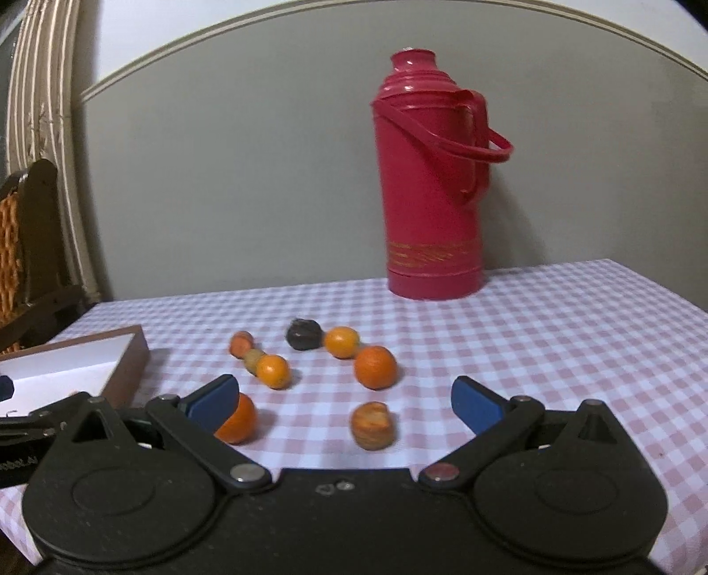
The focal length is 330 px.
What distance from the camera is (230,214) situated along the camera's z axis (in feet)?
1.942

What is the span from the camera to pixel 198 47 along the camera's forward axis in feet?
1.557

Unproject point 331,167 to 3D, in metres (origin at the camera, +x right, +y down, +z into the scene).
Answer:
(-0.025, -0.228, 0.543)

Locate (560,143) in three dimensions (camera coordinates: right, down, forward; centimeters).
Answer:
(40.2, -28.9, 46.8)

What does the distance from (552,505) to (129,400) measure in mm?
357

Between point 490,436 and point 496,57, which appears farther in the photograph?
point 496,57

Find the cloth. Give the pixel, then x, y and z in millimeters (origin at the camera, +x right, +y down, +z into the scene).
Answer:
[552,336], at (228, 41, 310)

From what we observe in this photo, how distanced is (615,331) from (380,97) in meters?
0.423

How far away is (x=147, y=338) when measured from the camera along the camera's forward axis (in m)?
0.434

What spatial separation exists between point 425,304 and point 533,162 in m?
0.350

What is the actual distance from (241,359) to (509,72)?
636mm

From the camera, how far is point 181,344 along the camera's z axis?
403 mm

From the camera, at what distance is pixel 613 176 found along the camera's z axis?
0.467 meters

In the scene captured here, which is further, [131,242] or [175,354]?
[131,242]

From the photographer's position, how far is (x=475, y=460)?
2.36 inches

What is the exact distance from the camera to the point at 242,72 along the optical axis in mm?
493

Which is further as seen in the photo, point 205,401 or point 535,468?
point 205,401

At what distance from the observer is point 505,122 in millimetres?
473
